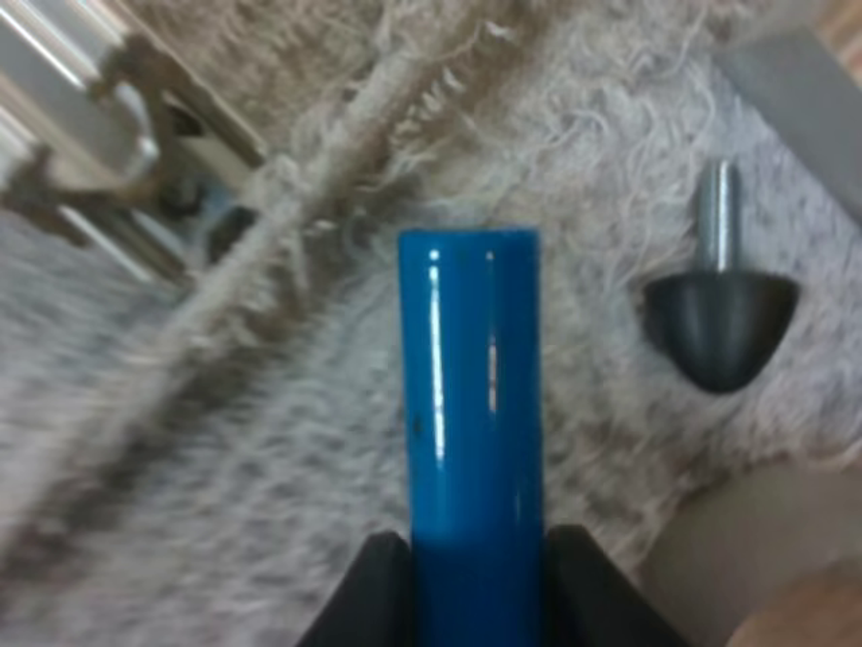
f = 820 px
Input: To swap the black cone and the blue cylinder located at 468,282, which way should someone at the camera slide the blue cylinder located at 468,282, right or left?
[A] left
[B] right
Output: B
Input: To tow the black cone closer to the centre of the photo, which side of it should the rope be tied to, right or left?
[A] right
[B] left
Output: B
